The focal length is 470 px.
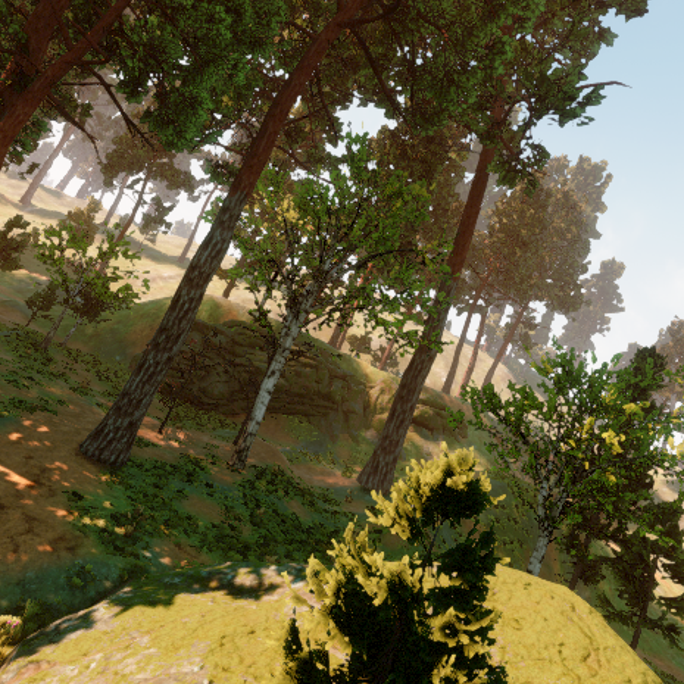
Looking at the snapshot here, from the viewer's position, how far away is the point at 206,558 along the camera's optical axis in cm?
1418

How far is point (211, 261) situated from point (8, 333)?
16.5m

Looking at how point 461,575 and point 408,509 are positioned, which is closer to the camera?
point 461,575

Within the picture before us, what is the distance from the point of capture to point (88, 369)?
28.5 meters

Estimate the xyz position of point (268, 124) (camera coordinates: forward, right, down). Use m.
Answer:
(18.36, -2.90, -8.78)

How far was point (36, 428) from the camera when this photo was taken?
16.8 meters

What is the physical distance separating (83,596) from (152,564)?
1.93 meters

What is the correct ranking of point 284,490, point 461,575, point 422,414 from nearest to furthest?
point 461,575, point 284,490, point 422,414

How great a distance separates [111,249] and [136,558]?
763 inches

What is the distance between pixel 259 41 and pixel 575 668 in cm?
1877

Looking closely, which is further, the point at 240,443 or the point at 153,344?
the point at 240,443

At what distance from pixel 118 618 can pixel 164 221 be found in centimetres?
4650

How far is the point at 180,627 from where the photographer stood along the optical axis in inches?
335

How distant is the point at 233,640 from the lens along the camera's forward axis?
810 centimetres

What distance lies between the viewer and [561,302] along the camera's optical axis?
60826mm

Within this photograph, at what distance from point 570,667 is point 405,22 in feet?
84.8

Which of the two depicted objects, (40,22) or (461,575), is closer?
(461,575)

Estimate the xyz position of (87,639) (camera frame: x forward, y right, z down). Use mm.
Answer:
(8464, -4106, 4783)

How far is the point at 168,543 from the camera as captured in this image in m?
14.0

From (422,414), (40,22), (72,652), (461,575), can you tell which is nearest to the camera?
(461,575)

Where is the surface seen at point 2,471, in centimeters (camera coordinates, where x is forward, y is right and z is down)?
(1366, -906, 338)

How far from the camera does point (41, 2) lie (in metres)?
15.3

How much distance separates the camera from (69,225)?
84.4 feet
